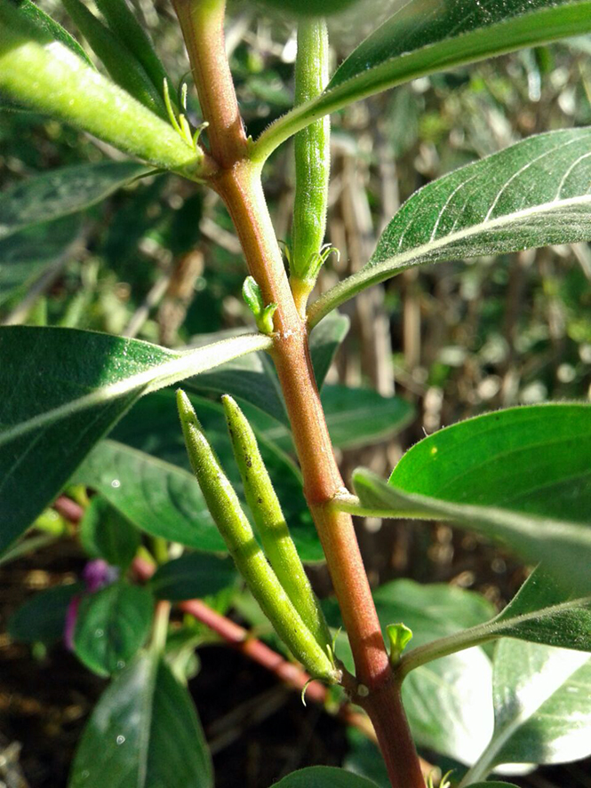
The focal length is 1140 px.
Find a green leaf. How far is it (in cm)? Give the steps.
Location: (173, 481)
Endpoints: (97, 448), (312, 522)
Size in pixels = sqrt((312 - 97)^2 + (522 - 448)^2) = 227 px
Physical size: about 2.8 cm
Distance from the camera = focal length * physical size / size in pixels = 1140 * 2.8 / 227 = 14.1 cm
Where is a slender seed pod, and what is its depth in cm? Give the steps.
Location: (249, 550)
Endpoints: (177, 393), (326, 680)
Size in pixels = sqrt((326 - 177)^2 + (680 - 393)^2) = 323 px
Physical size: about 2.8 cm
Distance from the camera = focal length * physical size / size in pixels = 1140 * 2.8 / 323 = 9.9 cm
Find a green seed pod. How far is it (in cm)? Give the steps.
Location: (309, 163)
Endpoints: (301, 310), (315, 19)
Size in pixels = sqrt((315 - 301)^2 + (310 - 19)^2) = 291 px
Physical size: about 2.6 cm
Distance from the camera = focal length * physical size / size in pixels = 1140 * 2.6 / 291 = 10.2 cm
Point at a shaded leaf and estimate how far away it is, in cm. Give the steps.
Location: (443, 680)
Endpoints: (406, 580), (472, 761)
Size in pixels = sqrt((472 - 406)^2 + (761 - 580)^2) = 193 px
Physical size: about 2.6 cm
Distance from the camera = focal length * physical size / size in pixels = 1140 * 2.6 / 193 = 15.4 cm
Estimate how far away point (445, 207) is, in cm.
11.1
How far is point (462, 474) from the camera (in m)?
0.10
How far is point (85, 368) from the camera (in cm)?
10.3
